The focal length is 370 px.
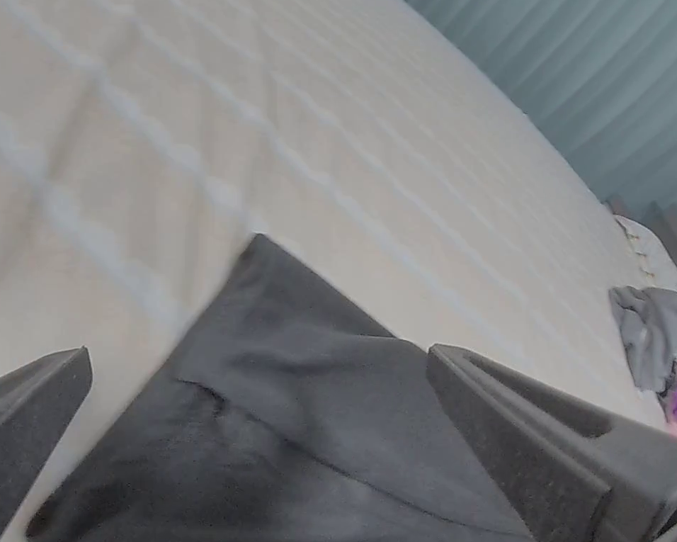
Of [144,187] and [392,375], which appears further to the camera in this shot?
[392,375]

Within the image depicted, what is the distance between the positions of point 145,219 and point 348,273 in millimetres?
131

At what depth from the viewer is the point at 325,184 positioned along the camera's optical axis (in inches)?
10.62

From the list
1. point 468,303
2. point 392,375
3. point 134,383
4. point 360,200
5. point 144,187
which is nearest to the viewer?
point 134,383

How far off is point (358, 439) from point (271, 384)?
0.176 feet

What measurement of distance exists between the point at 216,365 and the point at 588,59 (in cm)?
173.1

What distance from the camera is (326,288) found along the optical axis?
209 mm

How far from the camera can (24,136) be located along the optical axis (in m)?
0.132

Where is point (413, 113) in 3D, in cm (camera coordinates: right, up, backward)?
(10.5, 20.0, -45.4)

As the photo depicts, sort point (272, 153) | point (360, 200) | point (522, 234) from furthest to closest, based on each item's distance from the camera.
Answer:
point (522, 234), point (360, 200), point (272, 153)

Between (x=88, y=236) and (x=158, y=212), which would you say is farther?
(x=158, y=212)

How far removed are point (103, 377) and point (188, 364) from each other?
0.035m

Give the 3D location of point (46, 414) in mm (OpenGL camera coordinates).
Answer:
(-64, -37, -68)

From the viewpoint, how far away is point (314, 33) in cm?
40.1

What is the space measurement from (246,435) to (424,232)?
23.7 centimetres

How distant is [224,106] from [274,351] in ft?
0.575

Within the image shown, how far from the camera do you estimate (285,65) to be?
12.40 inches

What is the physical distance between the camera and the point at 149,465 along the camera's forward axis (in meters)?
0.117

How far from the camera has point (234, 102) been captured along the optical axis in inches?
9.62

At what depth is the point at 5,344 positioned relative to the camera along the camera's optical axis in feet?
0.347

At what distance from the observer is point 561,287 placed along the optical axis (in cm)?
50.2

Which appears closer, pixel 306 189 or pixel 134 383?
pixel 134 383

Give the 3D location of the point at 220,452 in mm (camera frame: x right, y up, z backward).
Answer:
(-42, -72, -135)
